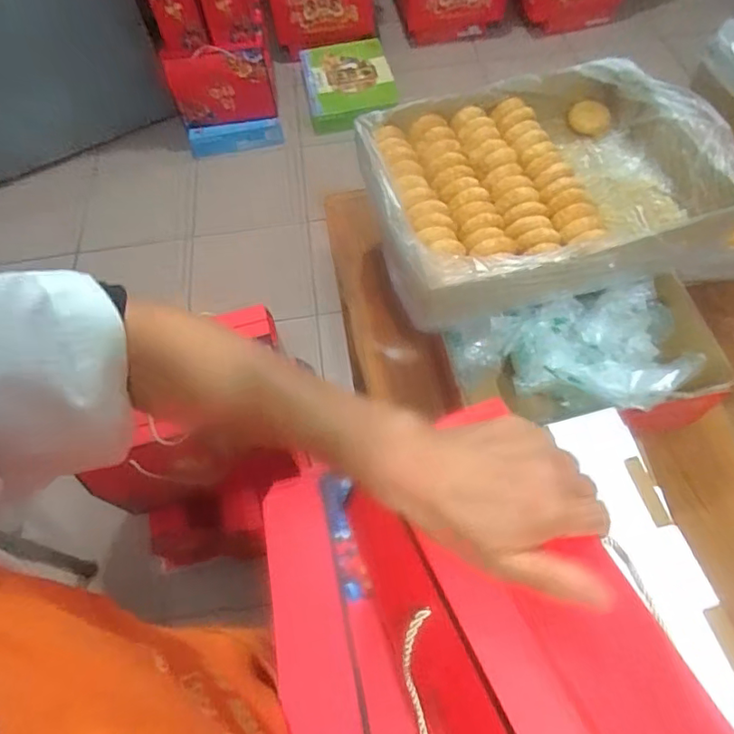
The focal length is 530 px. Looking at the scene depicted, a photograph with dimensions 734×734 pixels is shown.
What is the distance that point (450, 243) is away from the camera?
0.684 m

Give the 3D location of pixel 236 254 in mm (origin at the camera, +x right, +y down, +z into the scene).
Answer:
(-497, -429, 2045)

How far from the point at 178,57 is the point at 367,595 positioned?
6.375 feet

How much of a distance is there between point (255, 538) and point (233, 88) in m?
1.545

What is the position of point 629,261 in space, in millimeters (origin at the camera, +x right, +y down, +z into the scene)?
(336, -135, 671)

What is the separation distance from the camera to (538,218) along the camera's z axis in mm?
703

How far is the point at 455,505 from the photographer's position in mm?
272

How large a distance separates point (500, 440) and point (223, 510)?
927 millimetres

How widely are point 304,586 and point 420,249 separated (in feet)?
1.329

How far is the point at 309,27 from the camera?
7.673 feet

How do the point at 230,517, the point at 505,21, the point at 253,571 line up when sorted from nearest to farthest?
1. the point at 230,517
2. the point at 253,571
3. the point at 505,21

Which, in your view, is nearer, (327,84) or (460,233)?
(460,233)

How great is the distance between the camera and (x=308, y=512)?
59.9cm

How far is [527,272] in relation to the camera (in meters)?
0.637

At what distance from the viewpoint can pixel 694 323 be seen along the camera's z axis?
692 mm

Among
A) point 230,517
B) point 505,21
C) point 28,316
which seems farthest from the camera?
point 505,21

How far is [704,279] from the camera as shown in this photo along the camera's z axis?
831 mm

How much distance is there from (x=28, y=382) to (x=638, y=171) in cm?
84.8

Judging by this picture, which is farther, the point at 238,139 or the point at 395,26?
the point at 395,26

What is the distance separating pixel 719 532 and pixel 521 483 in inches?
23.34

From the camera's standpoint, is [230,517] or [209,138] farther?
[209,138]

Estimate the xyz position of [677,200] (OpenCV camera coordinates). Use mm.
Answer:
(453, -242, 760)

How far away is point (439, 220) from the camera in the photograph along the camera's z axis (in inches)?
27.92
